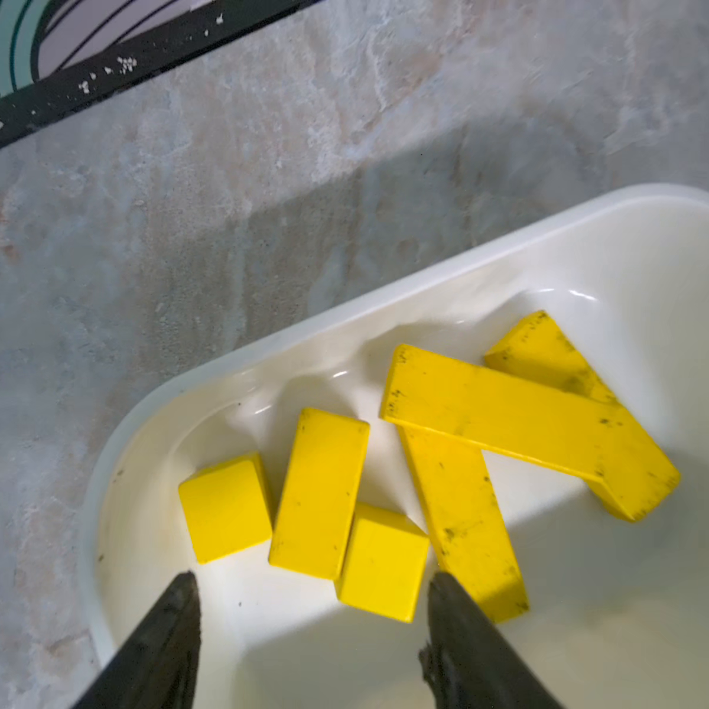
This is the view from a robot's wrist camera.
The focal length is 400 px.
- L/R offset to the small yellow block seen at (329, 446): 0.007 metres right
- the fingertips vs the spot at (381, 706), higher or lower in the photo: higher
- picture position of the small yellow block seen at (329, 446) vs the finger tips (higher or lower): higher
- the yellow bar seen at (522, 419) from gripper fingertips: 0.108 metres
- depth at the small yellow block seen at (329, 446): 0.156 metres
